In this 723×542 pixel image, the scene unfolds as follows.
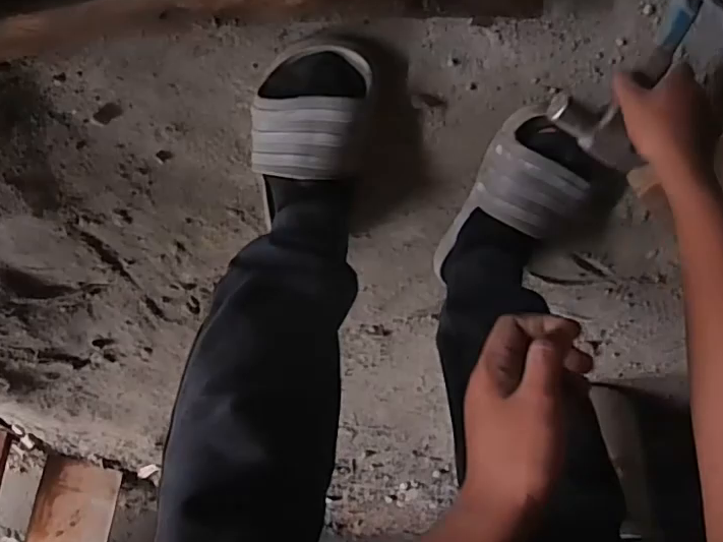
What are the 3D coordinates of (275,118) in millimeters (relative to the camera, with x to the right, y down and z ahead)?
(-85, -154, 616)

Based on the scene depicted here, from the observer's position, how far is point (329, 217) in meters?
0.613

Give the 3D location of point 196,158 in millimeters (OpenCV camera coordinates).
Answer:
(-191, -131, 704)

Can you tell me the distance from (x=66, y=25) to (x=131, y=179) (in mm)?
278

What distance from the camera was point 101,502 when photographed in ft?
4.345

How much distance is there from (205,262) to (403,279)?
0.883 feet

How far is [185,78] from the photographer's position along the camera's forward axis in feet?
2.068

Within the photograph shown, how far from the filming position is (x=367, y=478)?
129.2 centimetres

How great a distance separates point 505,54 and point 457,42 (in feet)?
0.161

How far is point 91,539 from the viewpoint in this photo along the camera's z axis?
4.132 ft

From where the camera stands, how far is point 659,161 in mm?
412

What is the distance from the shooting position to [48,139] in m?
0.688

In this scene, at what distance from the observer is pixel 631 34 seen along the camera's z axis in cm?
54.7

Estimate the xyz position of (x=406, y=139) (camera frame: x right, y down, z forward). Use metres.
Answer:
(0.050, -0.142, 0.667)

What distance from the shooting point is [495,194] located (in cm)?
66.2
